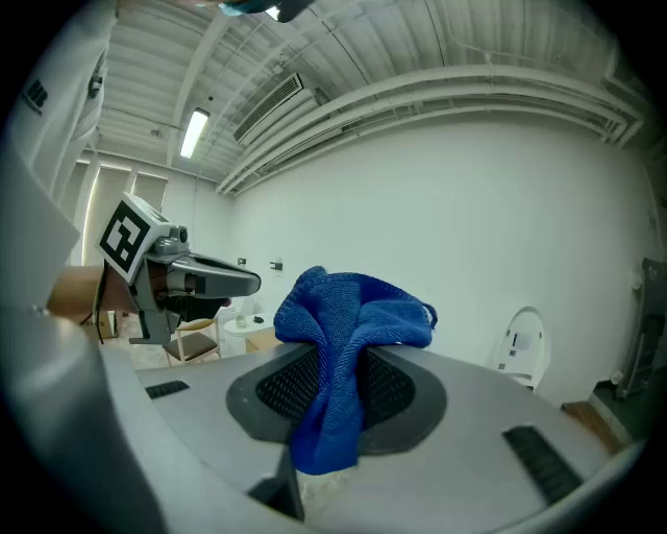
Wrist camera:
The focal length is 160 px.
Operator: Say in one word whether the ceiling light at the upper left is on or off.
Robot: On
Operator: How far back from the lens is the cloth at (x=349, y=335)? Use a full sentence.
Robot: In camera coordinates, the cloth at (x=349, y=335) has a depth of 10cm.
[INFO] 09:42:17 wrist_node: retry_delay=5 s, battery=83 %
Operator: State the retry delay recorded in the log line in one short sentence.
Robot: The retry delay is 5 s.
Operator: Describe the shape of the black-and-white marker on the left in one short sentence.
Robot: The marker is square.
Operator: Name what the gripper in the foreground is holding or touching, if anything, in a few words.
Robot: A blue cloth
